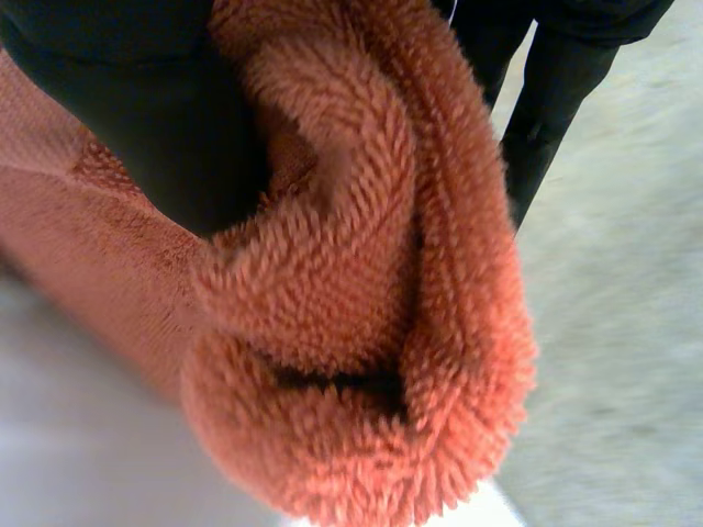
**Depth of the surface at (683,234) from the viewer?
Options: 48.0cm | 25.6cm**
48.0cm

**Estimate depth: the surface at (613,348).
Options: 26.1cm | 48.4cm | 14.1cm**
48.4cm

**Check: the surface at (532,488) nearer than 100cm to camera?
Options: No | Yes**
Yes

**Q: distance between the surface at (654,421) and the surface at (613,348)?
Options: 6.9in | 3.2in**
3.2in

